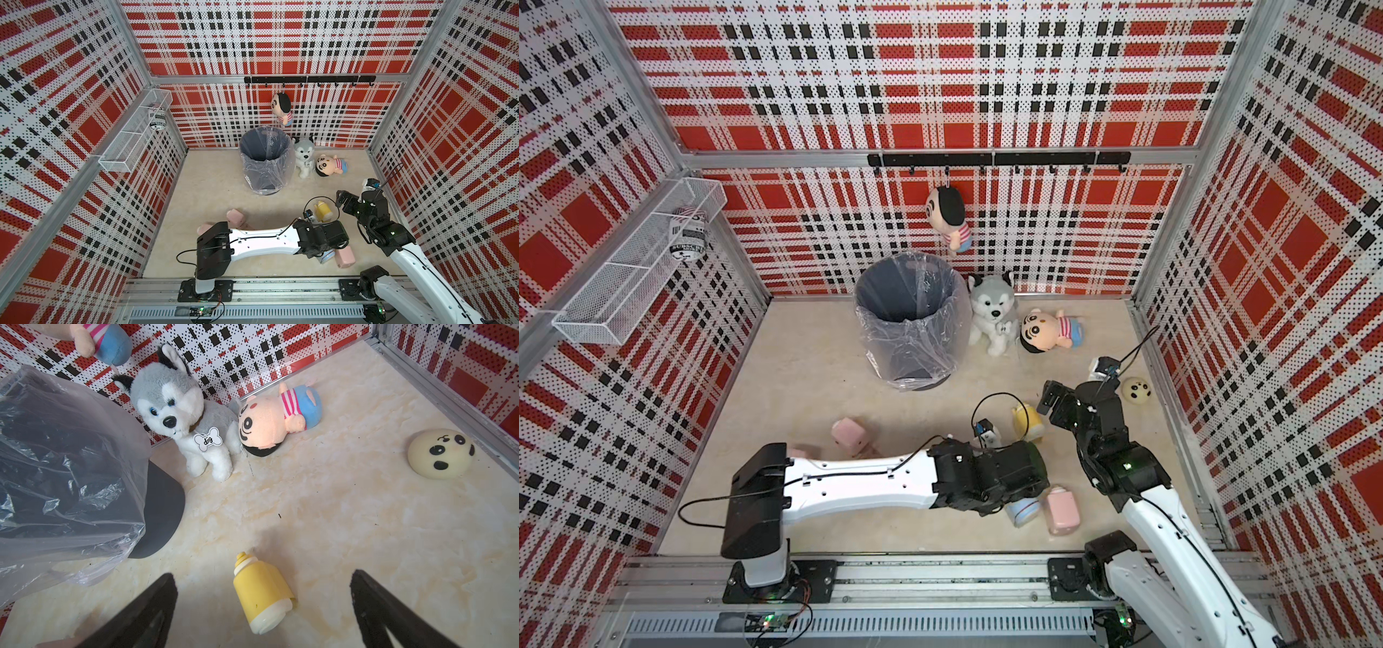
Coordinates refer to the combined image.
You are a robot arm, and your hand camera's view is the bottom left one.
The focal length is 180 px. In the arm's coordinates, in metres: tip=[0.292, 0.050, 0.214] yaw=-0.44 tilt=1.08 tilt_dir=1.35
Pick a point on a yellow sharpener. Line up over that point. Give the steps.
Yellow sharpener: pixel (259, 593)
Where the gripper would land: (317, 601)
Gap right in the image ≈ -0.052 m
Gap up in the image ≈ 0.005 m
Image right, in the arm's axes = (cos(yaw), sin(yaw)) = (cos(-0.44), sin(-0.44)) = (0.905, -0.426)
Image up, in the arm's axes = (-sin(yaw), cos(yaw)) = (0.426, 0.905)
Move = gap right · image right + gap up · image up = -0.052 · (0.905, -0.426) + 0.005 · (0.426, 0.905) = (-0.045, 0.027) m
Target = tip + move = (0.292, 0.050) + (-0.045, 0.027) = (0.247, 0.077) m
Distance to move = √((-0.045)² + 0.027²) = 0.052 m
Lined up to begin with (within 0.02 m)? 0.052 ≥ 0.02, so no
